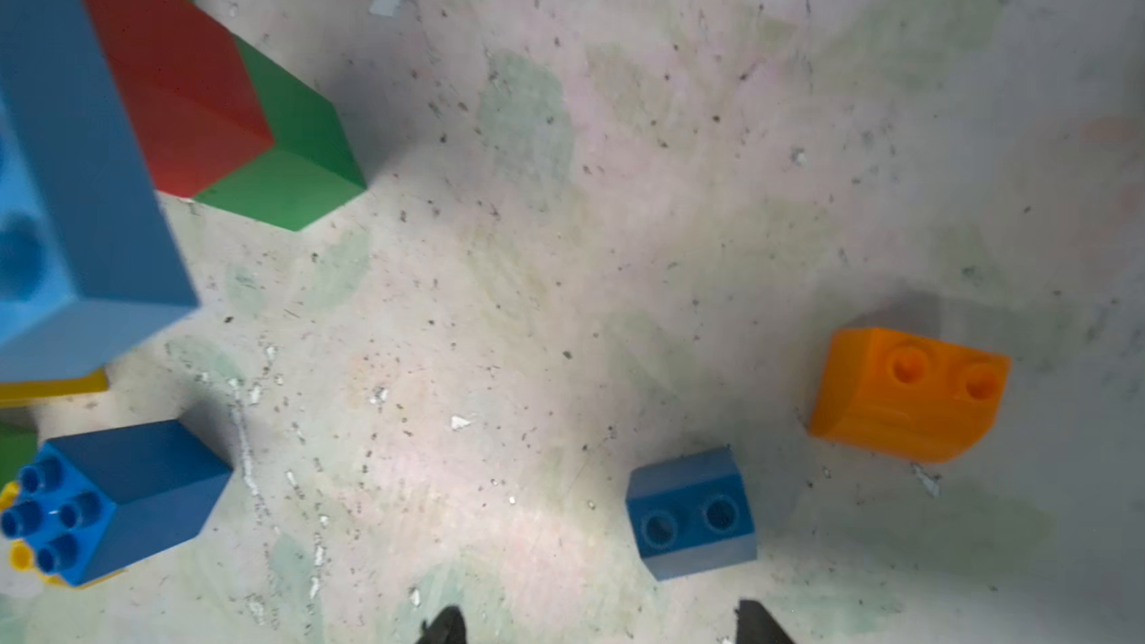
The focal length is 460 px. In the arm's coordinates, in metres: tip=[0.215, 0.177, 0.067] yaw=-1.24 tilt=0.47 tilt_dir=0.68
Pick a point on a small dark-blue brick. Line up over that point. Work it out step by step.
Small dark-blue brick: pixel (692, 514)
Spot straight below the gripper: (622, 522)
Gap right in the picture ~ 0.022 m
Gap up in the picture ~ 0.014 m
Picture right, in the arm's axes = (cos(yaw), sin(yaw)) = (cos(-1.24), sin(-1.24)) = (0.325, -0.946)
Picture up, in the arm's axes = (-sin(yaw), cos(yaw)) = (0.946, 0.325)
Move = gap right * picture right + gap up * picture up = 0.022 * (0.325, -0.946) + 0.014 * (0.946, 0.325) = (0.020, -0.016) m
Goal = tip + move = (0.215, 0.177) + (0.020, -0.016) = (0.235, 0.161) m
Distance to move = sqrt(0.020**2 + (-0.016)**2) = 0.026 m
Lined up before the move (within 0.02 m)? 0.026 >= 0.02, so no
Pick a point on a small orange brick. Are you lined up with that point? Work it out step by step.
Small orange brick: pixel (908, 394)
Spot straight below the gripper: (622, 522)
Gap right in the picture ~ 0.072 m
Gap up in the picture ~ 0.044 m
Picture right, in the arm's axes = (cos(yaw), sin(yaw)) = (cos(-1.24), sin(-1.24)) = (0.325, -0.946)
Picture up, in the arm's axes = (-sin(yaw), cos(yaw)) = (0.946, 0.325)
Move = gap right * picture right + gap up * picture up = 0.072 * (0.325, -0.946) + 0.044 * (0.946, 0.325) = (0.065, -0.054) m
Goal = tip + move = (0.215, 0.177) + (0.065, -0.054) = (0.280, 0.123) m
Distance to move = sqrt(0.065**2 + (-0.054)**2) = 0.085 m
Lined up (within 0.02 m)? 0.085 >= 0.02, so no
